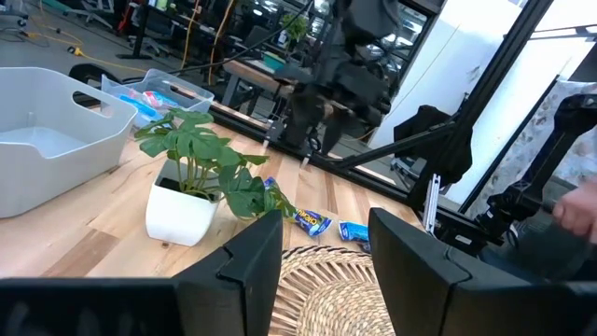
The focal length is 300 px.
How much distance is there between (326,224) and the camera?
470mm

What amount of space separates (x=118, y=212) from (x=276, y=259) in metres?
0.306

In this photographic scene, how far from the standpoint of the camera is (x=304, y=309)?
0.977 ft

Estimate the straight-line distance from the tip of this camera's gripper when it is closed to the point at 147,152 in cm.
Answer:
22.0

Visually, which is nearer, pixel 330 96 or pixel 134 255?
pixel 134 255

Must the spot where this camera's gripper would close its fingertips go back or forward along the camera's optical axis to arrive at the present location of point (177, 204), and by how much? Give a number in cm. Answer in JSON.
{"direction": "forward", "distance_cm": 19.0}

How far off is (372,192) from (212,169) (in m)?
0.576

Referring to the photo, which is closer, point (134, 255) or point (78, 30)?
point (134, 255)

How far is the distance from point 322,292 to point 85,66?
2.024ft

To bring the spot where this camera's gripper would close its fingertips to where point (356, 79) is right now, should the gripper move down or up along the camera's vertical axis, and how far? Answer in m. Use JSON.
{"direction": "up", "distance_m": 0.141}

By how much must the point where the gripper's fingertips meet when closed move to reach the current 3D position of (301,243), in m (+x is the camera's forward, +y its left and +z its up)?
(0.334, 0.009, -0.087)

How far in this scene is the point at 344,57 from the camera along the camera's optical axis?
40.6 centimetres

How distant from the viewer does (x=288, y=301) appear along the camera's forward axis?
0.298 metres

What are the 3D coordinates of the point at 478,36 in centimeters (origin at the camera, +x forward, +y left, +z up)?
(403.6, -240.6, 180.3)

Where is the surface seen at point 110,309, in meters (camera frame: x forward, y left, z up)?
(0.035, 0.022, -0.016)

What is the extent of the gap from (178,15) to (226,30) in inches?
23.55

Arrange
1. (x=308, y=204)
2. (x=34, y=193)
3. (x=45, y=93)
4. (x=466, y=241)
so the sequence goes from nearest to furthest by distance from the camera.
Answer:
(x=34, y=193)
(x=45, y=93)
(x=308, y=204)
(x=466, y=241)

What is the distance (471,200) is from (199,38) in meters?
3.761

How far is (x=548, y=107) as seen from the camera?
291.3cm

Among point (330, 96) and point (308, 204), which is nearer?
point (330, 96)

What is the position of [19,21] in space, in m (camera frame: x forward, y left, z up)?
(3.177, 2.983, 1.582)

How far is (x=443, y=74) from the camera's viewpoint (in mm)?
4223

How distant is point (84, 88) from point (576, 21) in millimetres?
4830

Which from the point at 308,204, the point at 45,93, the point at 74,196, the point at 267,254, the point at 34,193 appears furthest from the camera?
the point at 308,204

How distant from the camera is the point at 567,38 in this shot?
3368 millimetres

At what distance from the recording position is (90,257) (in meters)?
0.261

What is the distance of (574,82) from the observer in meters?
2.713
